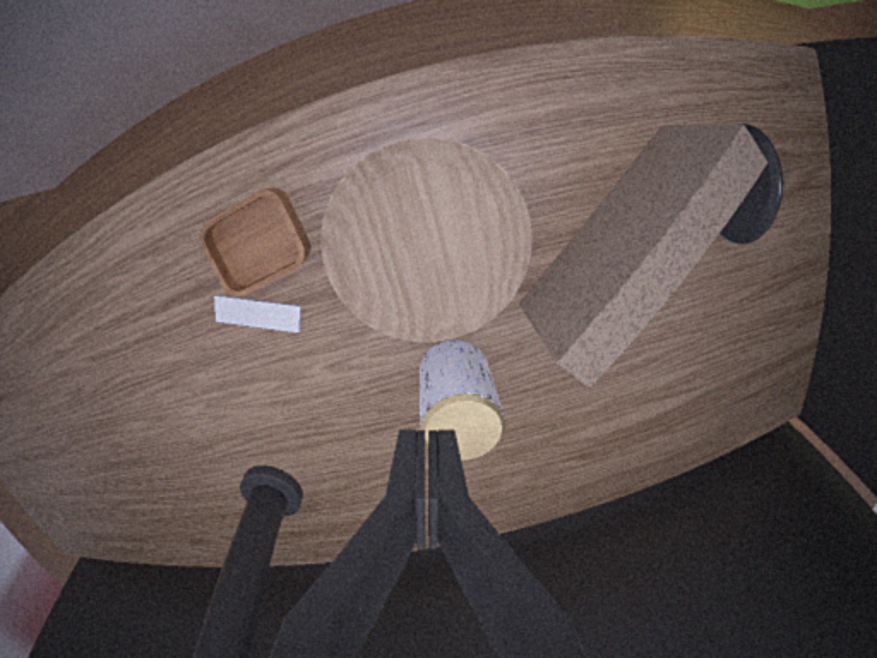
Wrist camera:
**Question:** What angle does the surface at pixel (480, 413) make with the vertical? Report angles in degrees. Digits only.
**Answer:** 89

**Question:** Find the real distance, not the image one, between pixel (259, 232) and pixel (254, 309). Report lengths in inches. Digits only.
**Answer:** 3.3

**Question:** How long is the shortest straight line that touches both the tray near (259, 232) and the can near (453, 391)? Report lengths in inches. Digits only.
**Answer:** 6.1

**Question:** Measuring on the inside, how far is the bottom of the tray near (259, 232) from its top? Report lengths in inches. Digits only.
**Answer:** 0.7

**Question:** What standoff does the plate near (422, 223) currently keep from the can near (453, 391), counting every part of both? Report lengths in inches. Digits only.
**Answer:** 0.3

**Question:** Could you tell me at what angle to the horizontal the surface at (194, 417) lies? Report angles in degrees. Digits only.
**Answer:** 0

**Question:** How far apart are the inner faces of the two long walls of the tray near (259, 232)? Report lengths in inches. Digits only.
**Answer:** 2.8

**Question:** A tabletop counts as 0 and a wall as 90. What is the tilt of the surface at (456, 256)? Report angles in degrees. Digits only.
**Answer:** 0

